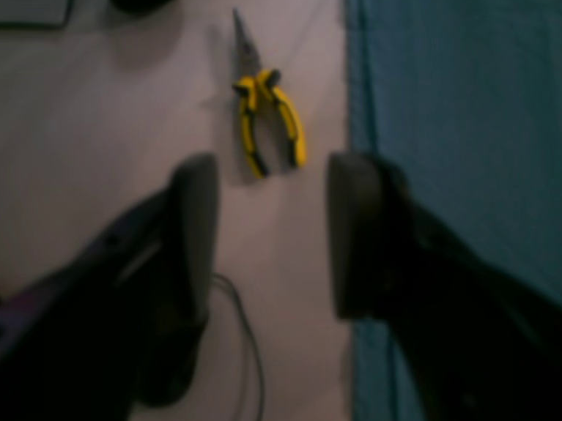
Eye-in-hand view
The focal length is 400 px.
the spot at pixel (x=438, y=183) depth (from camera)	337 mm
the spot at pixel (x=235, y=23) depth estimate	374 mm
the spot at pixel (x=232, y=135) to the spot at pixel (x=286, y=244) dist	114 mm
depth at the spot at pixel (x=27, y=162)	412 mm
